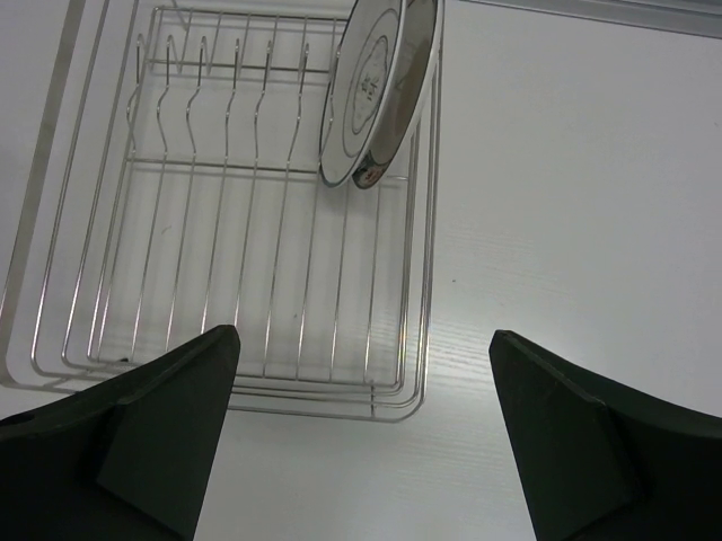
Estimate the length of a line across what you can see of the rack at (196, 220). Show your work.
Actual span ≈ 39.5 cm
Opposite edges: (43, 193), (433, 223)
Apparent span = √((433 - 43)² + (223 - 193)²) = 391 px
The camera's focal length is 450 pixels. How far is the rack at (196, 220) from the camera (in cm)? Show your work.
Depth = focal length × actual span / apparent span = 450 × 39.5 / 391 = 45.5 cm
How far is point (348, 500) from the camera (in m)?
0.388
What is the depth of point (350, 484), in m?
0.391
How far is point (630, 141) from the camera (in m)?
0.452
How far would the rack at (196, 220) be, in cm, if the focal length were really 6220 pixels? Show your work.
Depth = focal length × actual span / apparent span = 6220 × 39.5 / 391 = 628.4 cm
